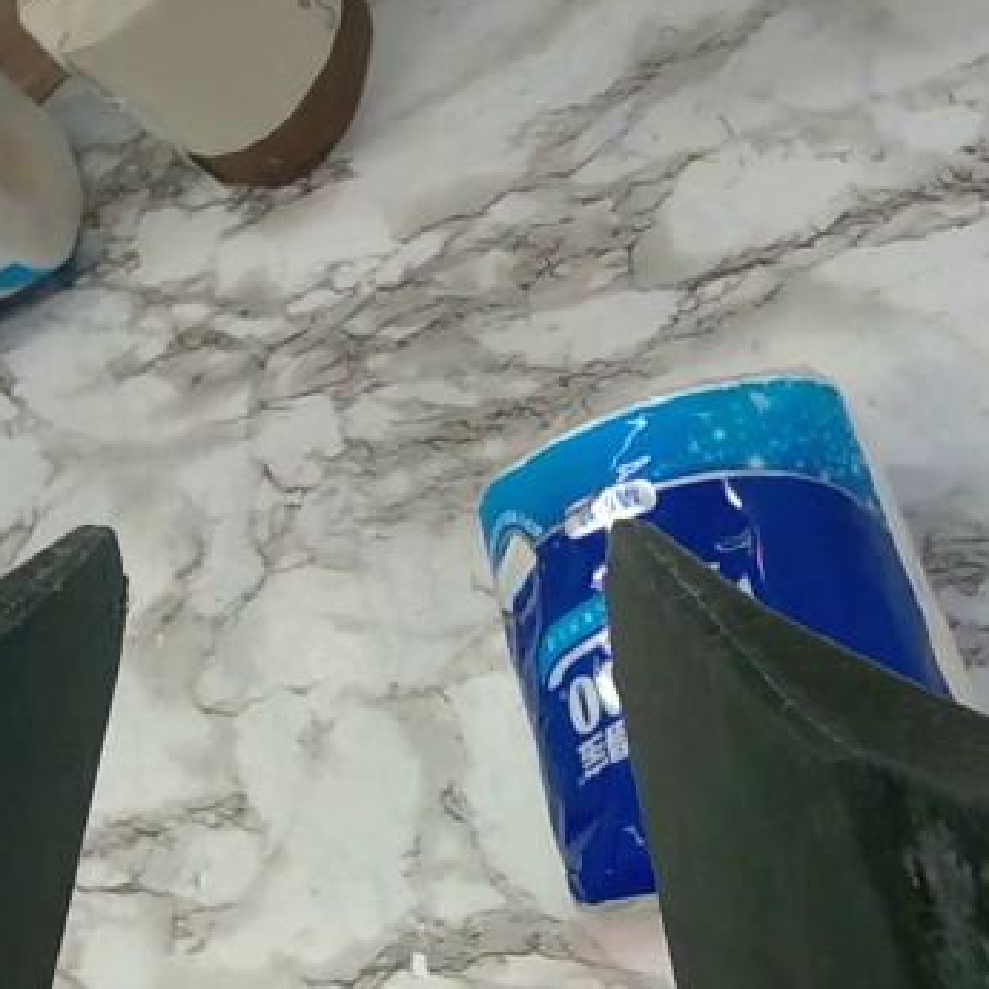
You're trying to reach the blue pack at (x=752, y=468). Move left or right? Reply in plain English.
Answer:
To grasp the blue pack at (x=752, y=468), the jaws have to slide right.
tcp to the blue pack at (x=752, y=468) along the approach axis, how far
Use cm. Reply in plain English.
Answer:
Projected onto the approach axis, the distance from the fingertips to the blue pack at (x=752, y=468) comes to 7.5 cm.
